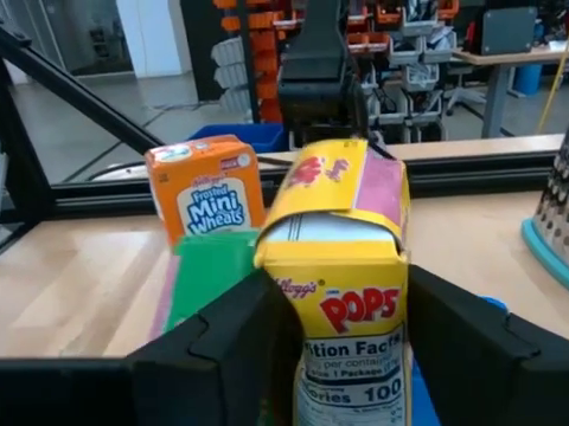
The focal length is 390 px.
Query: What's the z-distance of the spot at (408,101) from the camera?
(a) 76.2 inches (b) 46.3 inches (c) 28.1 inches
Result: a
Query: Where along the depth axis is the spot at (440,160), counting from the camera?
(a) 19.0 inches (b) 30.9 inches
Result: a
Query: From where this photo was taken, how far away is the spot at (523,58)?
(a) 145.2 inches (b) 313.1 inches (c) 67.3 inches
Result: c
Query: Is the spot at (362,347) at less than 2 inches from the camera?
(a) No (b) Yes
Result: a
Query: Could you work out the distance between the spot at (440,160) and the spot at (250,286)?
(a) 17.9 inches (b) 37.0 inches (c) 8.6 inches
Result: a
Query: how far apart the spot at (408,101) and the spot at (516,266)
(a) 70.6 inches (b) 103.4 inches
Result: a
Query: Find the distance between the spot at (516,266) and the camera.
(a) 12.3 inches (b) 18.2 inches
Result: a
Query: Looking at this photo, would you say the spot at (250,286) is nearer to the camera than the spot at (211,360)?
(a) Yes (b) No
Result: b
